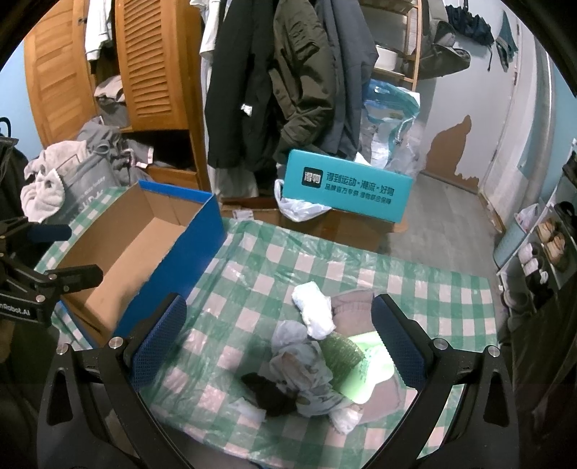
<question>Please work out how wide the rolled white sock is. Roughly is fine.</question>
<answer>~47 millimeters</answer>
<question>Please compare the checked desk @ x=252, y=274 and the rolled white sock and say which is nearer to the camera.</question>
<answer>the rolled white sock</answer>
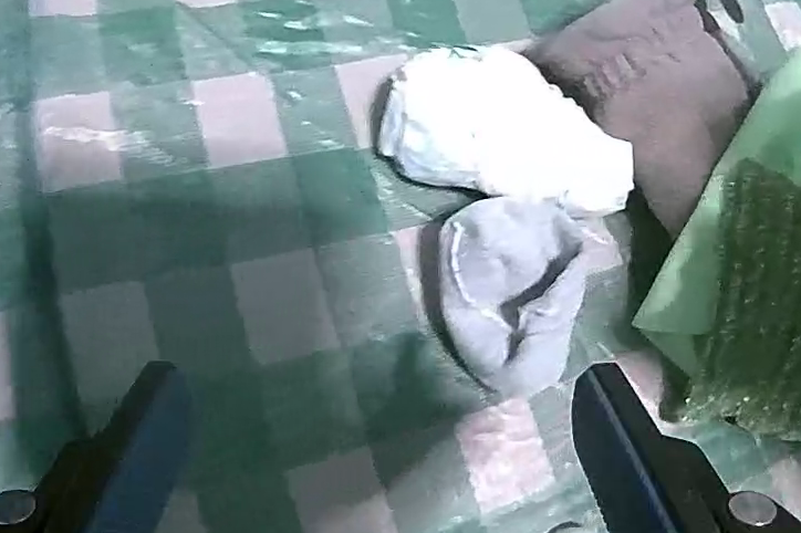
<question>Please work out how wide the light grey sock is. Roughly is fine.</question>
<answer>~46 millimeters</answer>
